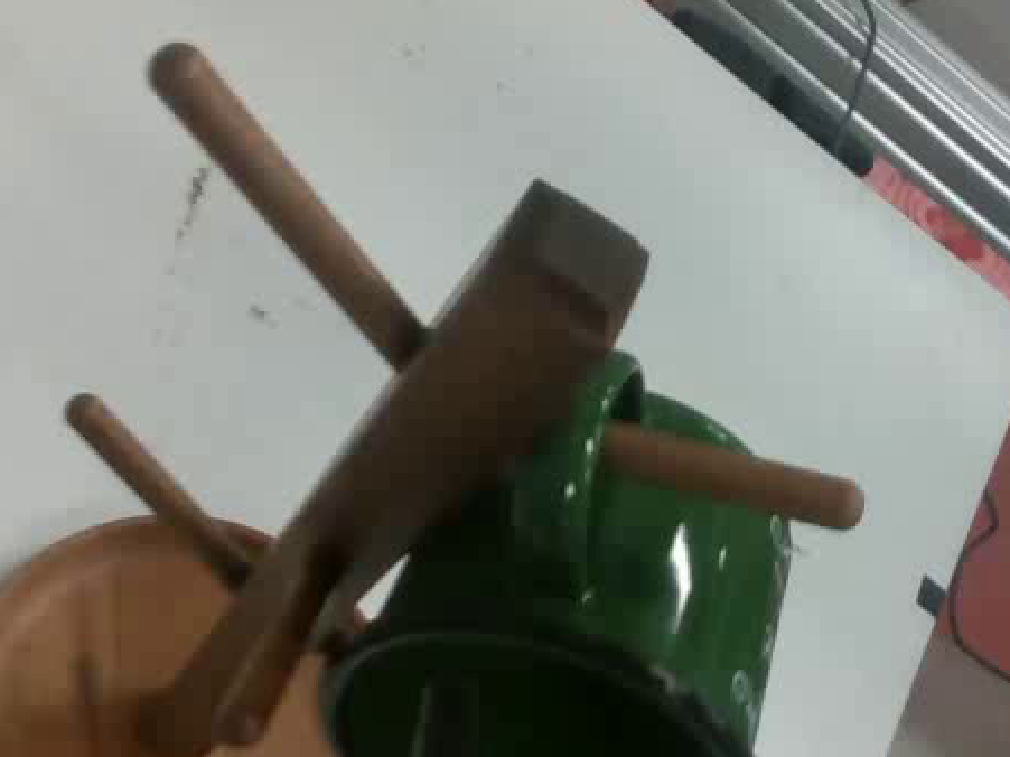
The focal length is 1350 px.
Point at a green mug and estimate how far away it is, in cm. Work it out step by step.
Pixel: (601, 601)
Opposite edges: (437, 528), (750, 744)
Size in pixels = √((750 - 437)² + (744 - 528)²) = 380 px
Real size ≈ 7.2 cm
Distance = focal length · real size / size in pixels = 1350 · 7.2 / 380 = 25.6 cm
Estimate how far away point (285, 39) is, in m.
0.61
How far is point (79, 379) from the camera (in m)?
0.50
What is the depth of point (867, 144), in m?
0.95
